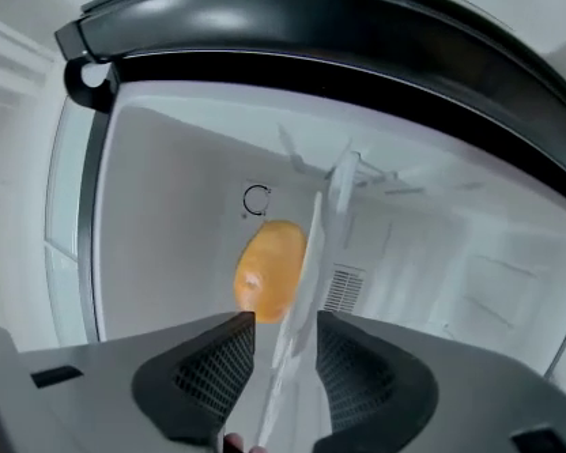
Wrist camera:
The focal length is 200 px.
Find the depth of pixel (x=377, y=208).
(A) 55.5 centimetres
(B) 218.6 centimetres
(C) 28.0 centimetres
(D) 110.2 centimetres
(C)
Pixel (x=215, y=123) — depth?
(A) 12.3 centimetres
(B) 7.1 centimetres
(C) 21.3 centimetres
(A)
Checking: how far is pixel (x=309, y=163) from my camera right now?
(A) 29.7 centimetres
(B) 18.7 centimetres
(B)
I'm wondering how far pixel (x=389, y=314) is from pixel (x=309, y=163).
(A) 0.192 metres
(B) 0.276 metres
(B)
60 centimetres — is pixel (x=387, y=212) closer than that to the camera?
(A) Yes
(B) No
(A)
